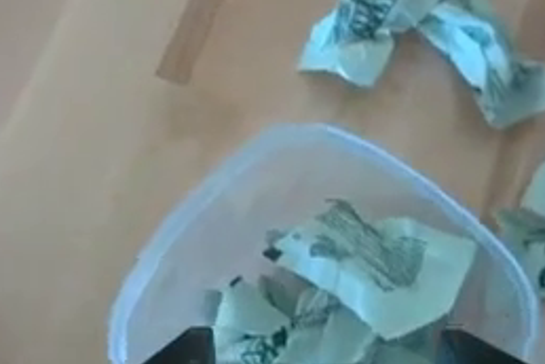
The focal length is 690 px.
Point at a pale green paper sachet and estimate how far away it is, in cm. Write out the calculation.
Location: (516, 85)
Edge pixels: (435, 8), (536, 113)
Span in pixels = sqrt((536 - 435)^2 + (113 - 8)^2) = 146 px
Physical span ≈ 4.5 cm
Distance from the camera = focal length * physical span / span in pixels = 690 * 4.5 / 146 = 21.3 cm
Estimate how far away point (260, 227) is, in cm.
17.1
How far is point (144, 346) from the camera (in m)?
0.163
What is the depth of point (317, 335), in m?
0.165
